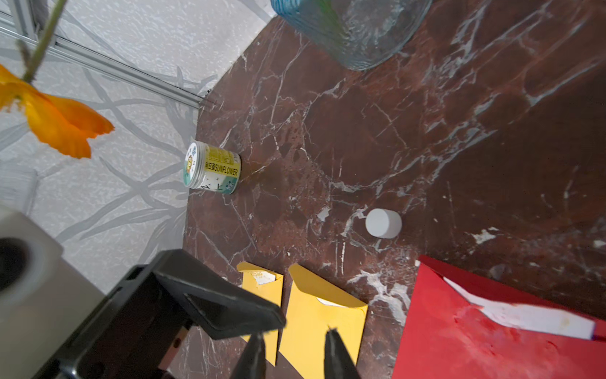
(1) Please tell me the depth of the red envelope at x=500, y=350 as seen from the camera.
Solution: 15.9 cm.
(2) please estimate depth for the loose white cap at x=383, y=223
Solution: 21.5 cm.
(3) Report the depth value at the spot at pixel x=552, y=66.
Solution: 17.1 cm.
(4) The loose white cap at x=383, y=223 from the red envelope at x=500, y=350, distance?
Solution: 10.5 cm.
